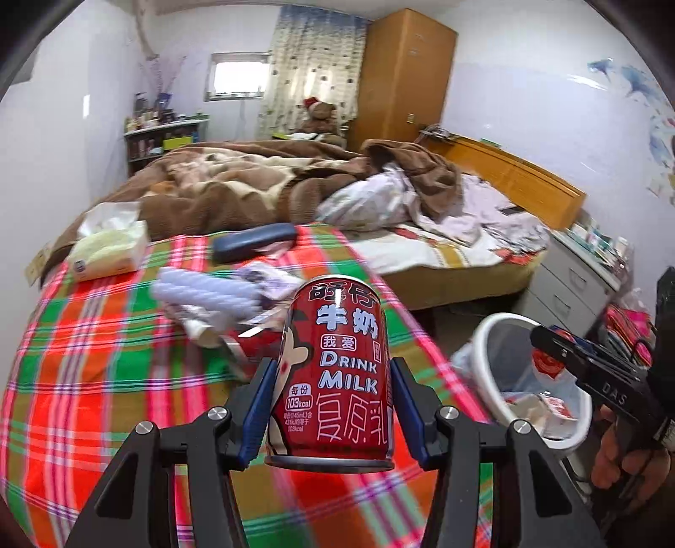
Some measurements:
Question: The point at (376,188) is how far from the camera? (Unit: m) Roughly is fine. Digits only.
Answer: 0.71

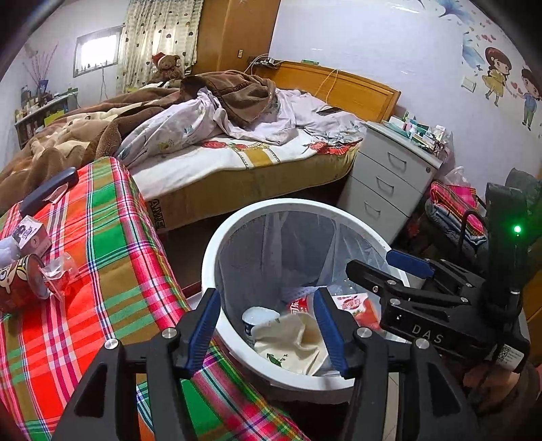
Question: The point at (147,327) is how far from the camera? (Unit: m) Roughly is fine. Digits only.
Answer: 0.14

